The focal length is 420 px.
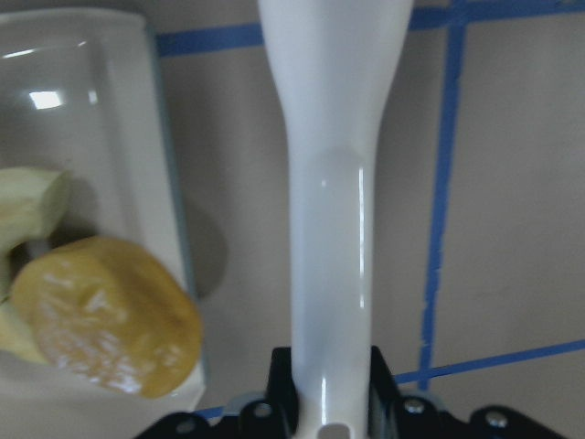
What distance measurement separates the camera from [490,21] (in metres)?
0.212

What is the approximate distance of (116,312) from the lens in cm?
19.3

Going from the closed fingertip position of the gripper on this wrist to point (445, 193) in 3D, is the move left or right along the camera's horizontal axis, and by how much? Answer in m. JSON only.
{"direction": "right", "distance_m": 0.076}

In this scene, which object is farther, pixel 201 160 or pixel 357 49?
pixel 201 160

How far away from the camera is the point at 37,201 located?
0.200 metres

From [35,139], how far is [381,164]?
0.584 ft

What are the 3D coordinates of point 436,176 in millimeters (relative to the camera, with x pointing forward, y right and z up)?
(244, 80, 24)

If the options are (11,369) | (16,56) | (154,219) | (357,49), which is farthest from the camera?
(11,369)

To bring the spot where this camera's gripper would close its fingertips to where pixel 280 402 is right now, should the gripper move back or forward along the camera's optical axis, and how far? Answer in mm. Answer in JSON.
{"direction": "back", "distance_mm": 41}

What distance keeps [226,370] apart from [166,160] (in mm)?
149

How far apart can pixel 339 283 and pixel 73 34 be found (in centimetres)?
16.7

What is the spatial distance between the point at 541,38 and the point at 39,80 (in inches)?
9.84

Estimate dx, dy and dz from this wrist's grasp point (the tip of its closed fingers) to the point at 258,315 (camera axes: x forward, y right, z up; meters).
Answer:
(0.109, -0.036, -0.003)

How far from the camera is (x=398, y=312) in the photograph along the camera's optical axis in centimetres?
28.3

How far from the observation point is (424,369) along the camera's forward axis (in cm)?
30.9

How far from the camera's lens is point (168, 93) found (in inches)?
8.07

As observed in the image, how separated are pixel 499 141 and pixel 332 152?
0.170 m

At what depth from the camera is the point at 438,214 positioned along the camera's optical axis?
0.837 ft

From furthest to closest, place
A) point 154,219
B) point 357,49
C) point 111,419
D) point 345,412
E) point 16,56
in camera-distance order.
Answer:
point 111,419 → point 154,219 → point 16,56 → point 345,412 → point 357,49

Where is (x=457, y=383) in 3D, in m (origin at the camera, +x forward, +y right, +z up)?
(0.320, 0.121, -0.127)

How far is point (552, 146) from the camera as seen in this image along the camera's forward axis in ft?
0.811

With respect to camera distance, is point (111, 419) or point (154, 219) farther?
point (111, 419)

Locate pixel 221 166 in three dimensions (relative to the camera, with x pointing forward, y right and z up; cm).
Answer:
(22.4, -4.0, 2.6)

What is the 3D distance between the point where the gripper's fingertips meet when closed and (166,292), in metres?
0.098

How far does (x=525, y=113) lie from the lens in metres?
0.236

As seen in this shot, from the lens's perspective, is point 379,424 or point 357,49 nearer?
point 357,49

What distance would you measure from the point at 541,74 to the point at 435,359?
20.0 centimetres
